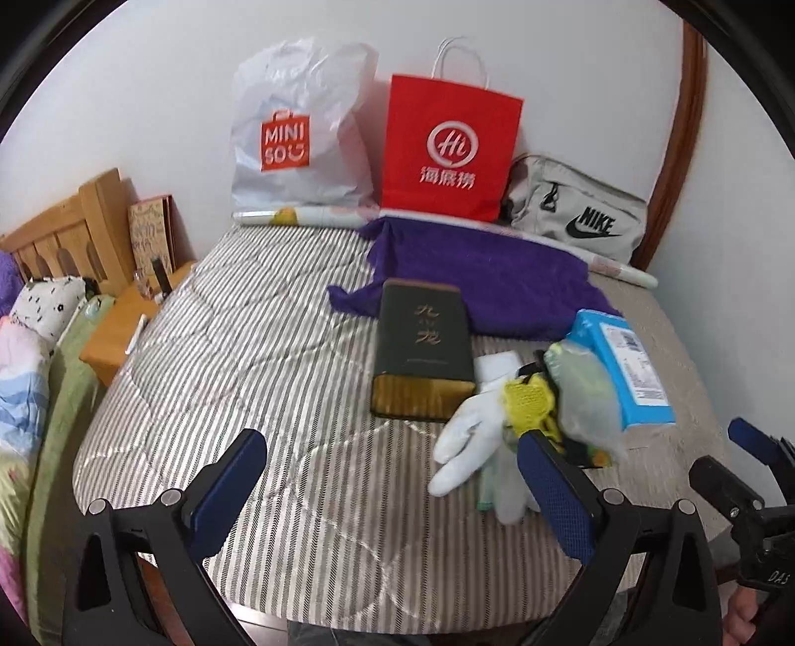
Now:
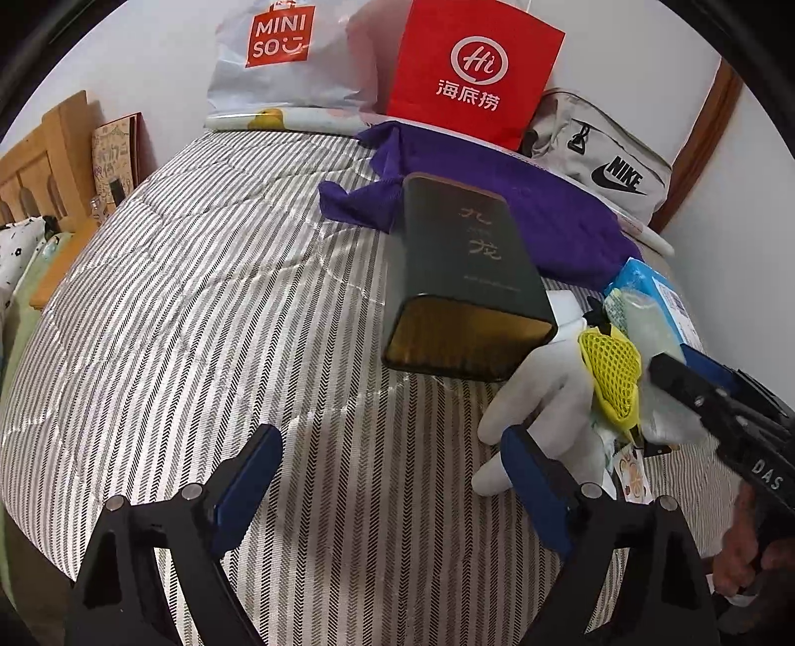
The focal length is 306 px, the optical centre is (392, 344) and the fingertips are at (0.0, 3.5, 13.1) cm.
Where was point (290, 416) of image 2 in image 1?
[312, 447]
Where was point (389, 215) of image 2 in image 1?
[377, 309]
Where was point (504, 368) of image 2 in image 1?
[450, 413]
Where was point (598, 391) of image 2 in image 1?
[511, 423]
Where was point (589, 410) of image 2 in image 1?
[502, 437]
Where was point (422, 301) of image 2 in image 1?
[384, 377]
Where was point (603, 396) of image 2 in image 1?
[515, 427]
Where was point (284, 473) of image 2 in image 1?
[308, 482]
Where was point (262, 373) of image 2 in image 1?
[295, 421]
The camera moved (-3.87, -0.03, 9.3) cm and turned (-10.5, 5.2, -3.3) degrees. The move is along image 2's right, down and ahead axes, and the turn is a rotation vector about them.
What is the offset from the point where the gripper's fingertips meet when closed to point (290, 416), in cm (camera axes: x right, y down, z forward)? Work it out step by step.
Same point in image 1: (312, 447)
Lens distortion: too large to triangulate
Depth by eye ~ 14.5 cm
Right of the camera ~ -5.1 cm
Down from the camera ~ 3.6 cm
From the fingertips = (right, down, depth) - fingertips = (-5.1, 3.6, 14.5) - (0.0, 3.5, 13.1) = (-5.1, 0.1, 1.4) cm
Between the fingers? no
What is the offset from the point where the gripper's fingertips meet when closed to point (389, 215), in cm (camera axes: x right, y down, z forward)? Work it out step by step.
Same point in image 1: (377, 309)
Lens distortion: small
Without the rotation = (377, 309) rotated by (10.5, -5.2, 3.3) degrees = (352, 248)
Shift in x = 352 - 389 = -37 px
Pixels from centre = 352 - 392 = -40 px
Depth = (focal length * move right - pixels from centre * move ahead) / shift = (306 * (-3.87) - (-40) * 9.3) / (-37) = (-1184.22 - (-372)) / (-37) = -812.22 / (-37) = 22.0 cm
Right of the camera ~ -0.2 cm
Down from the camera ~ -9.9 cm
From the fingertips = (right, down, depth) - fingertips = (-0.2, -9.9, 22.0) - (0.0, 3.5, 13.1) = (-0.2, -13.4, 8.9) cm
Between the fingers? no
